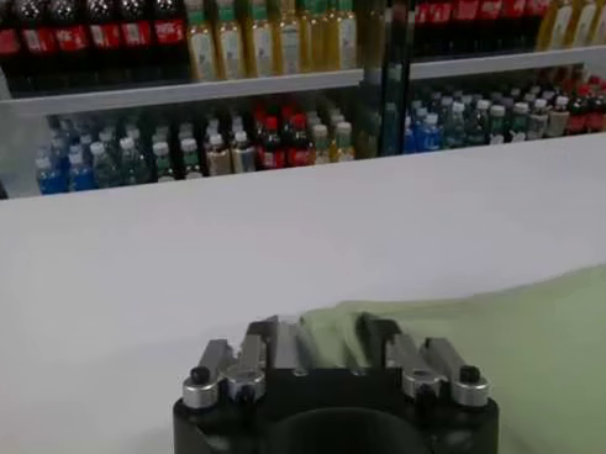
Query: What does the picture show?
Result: A robot gripper is over a white surface with a pale green cloth, with shelves of bottled drinks in the background.
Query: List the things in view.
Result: There is a black and silver gripper, a pale green cloth, a white surface, and shelves holding many bottles.
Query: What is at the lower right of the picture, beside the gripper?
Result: It is a pale green cloth.
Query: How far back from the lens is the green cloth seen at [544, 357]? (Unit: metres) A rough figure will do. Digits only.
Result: 0.22
